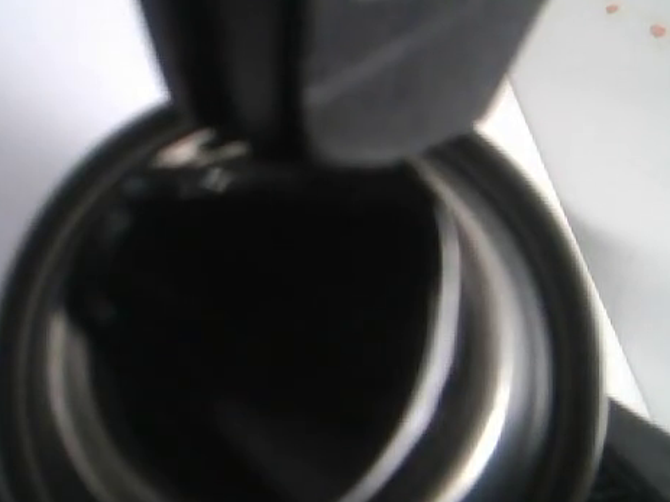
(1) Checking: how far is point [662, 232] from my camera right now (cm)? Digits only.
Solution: 43.5
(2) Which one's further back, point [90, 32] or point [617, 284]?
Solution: point [617, 284]
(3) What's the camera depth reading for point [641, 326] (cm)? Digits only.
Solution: 48.1
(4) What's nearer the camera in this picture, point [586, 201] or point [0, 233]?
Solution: point [0, 233]
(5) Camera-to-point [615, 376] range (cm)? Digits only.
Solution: 48.0
